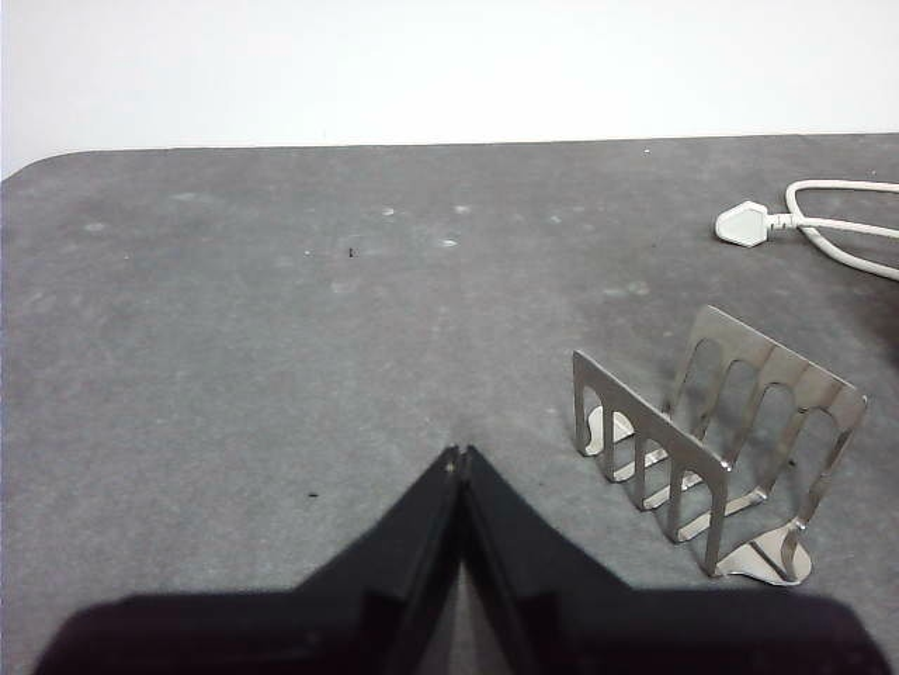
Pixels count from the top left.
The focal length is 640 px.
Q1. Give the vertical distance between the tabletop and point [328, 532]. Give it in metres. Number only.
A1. 0.000

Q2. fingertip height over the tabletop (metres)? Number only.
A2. 0.119

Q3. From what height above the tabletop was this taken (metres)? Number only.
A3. 0.214

